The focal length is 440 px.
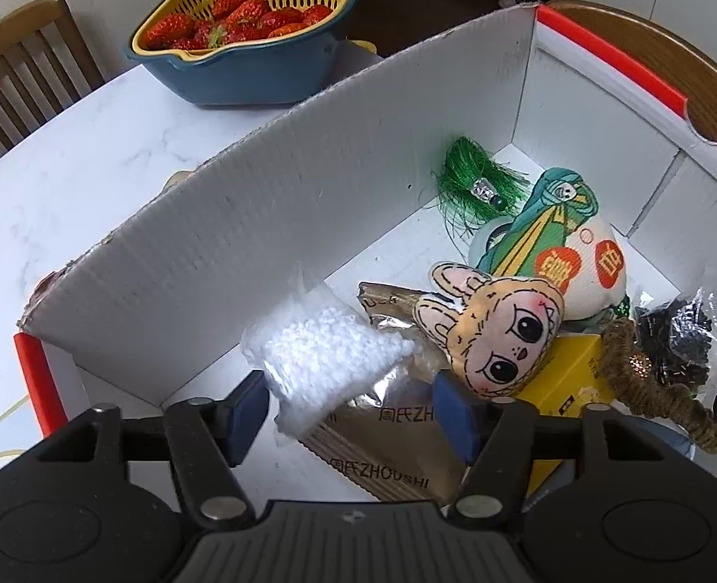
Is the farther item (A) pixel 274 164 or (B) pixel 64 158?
(B) pixel 64 158

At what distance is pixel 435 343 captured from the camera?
0.557ft

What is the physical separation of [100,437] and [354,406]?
108mm

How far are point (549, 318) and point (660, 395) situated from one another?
0.181 feet

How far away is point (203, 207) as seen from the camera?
0.491 feet

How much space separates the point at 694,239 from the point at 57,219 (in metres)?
0.438

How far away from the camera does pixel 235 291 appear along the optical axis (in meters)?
0.194

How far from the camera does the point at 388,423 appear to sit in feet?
0.558

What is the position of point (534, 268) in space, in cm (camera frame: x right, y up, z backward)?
(7.4, 0.9, -17.3)

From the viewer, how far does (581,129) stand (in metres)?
0.212

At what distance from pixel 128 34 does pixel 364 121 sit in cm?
106.1

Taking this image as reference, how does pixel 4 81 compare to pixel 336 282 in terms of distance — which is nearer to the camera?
pixel 336 282

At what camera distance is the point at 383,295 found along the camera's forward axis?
187mm

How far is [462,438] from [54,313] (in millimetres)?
140

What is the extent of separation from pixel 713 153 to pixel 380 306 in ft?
0.569

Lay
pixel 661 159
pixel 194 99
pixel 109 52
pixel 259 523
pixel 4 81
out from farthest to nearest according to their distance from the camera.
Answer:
pixel 109 52
pixel 4 81
pixel 194 99
pixel 661 159
pixel 259 523

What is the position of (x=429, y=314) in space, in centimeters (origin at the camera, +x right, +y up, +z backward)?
(2.8, -0.9, -17.0)

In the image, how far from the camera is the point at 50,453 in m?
0.068

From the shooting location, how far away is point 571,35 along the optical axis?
173 millimetres

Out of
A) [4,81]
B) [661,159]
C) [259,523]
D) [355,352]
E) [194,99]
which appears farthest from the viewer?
[4,81]

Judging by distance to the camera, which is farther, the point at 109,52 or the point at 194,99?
the point at 109,52

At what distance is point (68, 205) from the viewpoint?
29.3cm

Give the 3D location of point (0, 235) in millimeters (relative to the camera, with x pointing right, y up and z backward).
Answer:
(-320, 47, -291)
